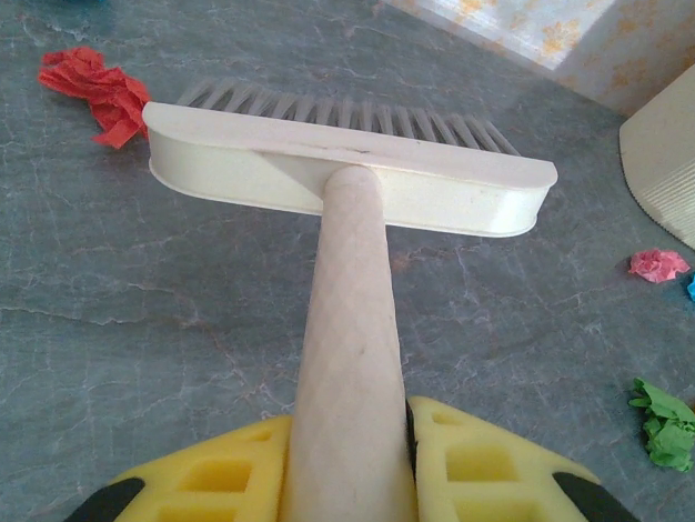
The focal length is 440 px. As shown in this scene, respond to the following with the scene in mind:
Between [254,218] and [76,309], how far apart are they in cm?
11.8

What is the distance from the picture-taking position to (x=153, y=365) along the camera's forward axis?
22.5 cm

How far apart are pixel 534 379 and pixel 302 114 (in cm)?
27.7

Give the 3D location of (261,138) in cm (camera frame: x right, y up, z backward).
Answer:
(-2.9, 4.2, -14.9)

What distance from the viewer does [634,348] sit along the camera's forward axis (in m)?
0.41

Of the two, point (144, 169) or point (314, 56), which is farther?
point (314, 56)

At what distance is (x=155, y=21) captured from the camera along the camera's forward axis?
1.092 ft

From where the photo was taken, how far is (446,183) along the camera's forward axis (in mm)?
152

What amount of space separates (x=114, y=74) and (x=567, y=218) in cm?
43.1

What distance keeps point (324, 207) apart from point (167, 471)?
86mm

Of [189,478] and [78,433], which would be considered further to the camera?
[78,433]

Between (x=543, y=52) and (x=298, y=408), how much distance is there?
0.68m

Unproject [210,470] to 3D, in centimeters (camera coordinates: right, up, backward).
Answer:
(-2.3, -3.5, -7.3)

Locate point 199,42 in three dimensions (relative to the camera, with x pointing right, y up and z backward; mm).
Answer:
(-117, 173, -343)

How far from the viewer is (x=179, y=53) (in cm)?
32.8

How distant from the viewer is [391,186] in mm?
152

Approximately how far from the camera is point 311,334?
0.09 m

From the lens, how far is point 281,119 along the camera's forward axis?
0.17 m

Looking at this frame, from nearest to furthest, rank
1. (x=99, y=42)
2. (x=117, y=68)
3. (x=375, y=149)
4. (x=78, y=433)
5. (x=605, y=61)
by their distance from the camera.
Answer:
(x=375, y=149)
(x=78, y=433)
(x=117, y=68)
(x=99, y=42)
(x=605, y=61)

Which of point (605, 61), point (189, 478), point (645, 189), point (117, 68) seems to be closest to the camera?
point (189, 478)

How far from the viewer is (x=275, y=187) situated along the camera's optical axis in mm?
152

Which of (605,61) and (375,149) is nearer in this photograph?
(375,149)

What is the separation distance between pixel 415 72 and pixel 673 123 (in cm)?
33.5
